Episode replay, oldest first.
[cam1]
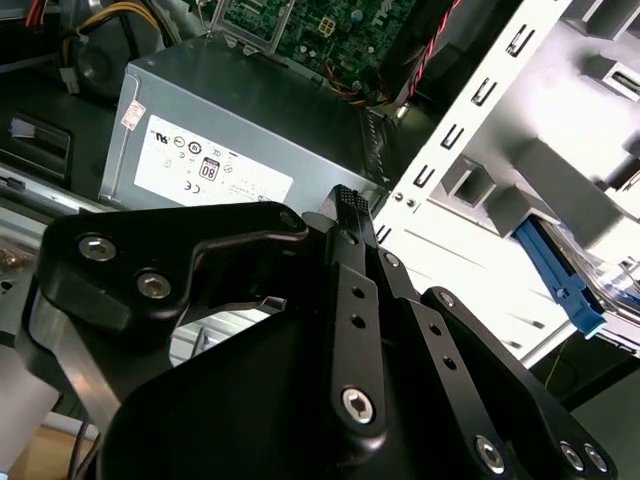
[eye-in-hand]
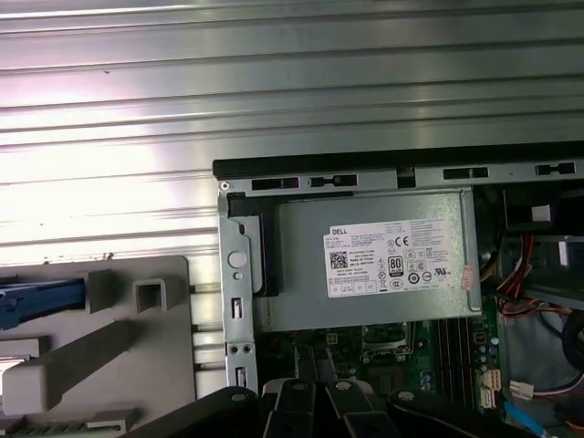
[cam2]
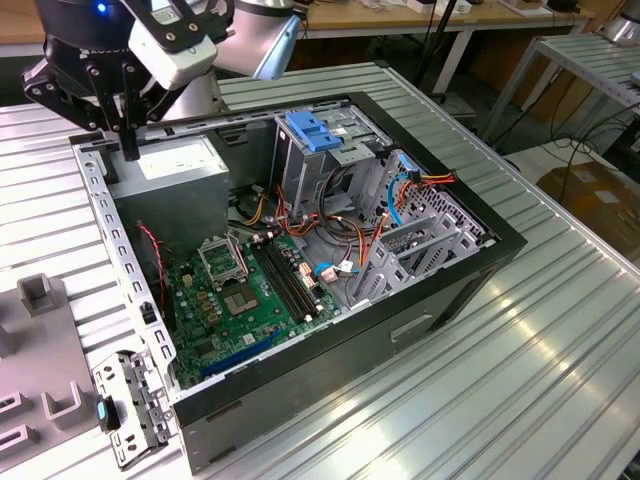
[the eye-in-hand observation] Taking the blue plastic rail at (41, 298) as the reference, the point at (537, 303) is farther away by 6.6 centimetres.
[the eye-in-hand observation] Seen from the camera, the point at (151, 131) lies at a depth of 37.6 centimetres.
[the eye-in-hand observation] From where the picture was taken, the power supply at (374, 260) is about 21.7 centimetres away.
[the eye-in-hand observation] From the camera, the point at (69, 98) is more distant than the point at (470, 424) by 28.5 centimetres.
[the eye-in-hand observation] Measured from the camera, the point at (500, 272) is 34.8 centimetres away.
